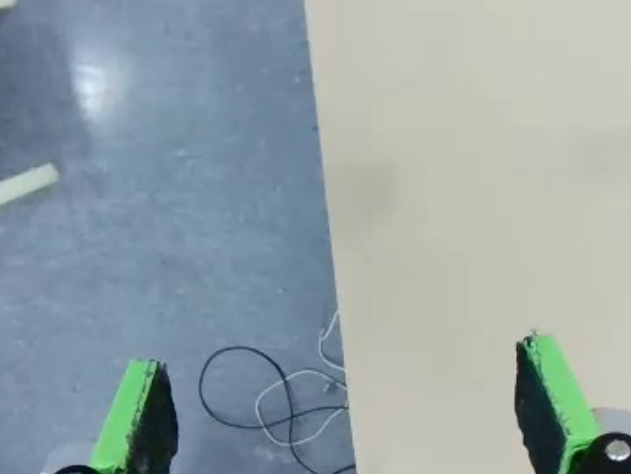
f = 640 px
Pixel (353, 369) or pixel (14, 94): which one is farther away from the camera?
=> pixel (14, 94)
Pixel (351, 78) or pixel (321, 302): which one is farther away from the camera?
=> pixel (321, 302)
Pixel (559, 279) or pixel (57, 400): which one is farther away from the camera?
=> pixel (57, 400)
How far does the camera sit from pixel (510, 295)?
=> about 32.0 centimetres
